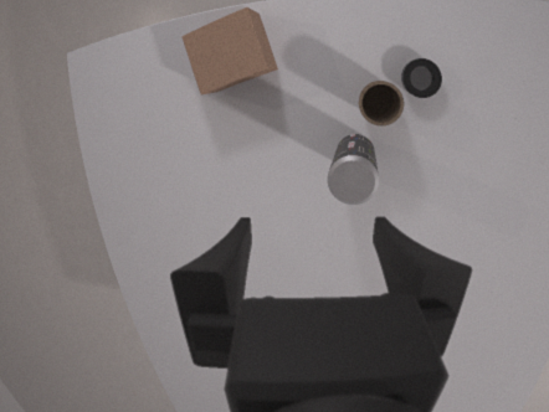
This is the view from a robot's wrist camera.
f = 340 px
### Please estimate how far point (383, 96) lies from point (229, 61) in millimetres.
204

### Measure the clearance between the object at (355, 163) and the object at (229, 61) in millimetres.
129

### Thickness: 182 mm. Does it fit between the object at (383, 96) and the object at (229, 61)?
no

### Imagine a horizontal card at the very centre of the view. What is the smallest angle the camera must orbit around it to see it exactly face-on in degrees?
26

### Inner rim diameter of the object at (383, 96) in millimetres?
45

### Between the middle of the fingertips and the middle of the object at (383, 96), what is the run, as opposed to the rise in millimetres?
61

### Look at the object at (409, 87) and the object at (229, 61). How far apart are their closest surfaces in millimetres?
165

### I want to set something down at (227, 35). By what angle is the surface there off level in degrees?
0

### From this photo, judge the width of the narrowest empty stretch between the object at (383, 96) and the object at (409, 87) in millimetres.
13

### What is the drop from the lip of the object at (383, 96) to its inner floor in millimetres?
65

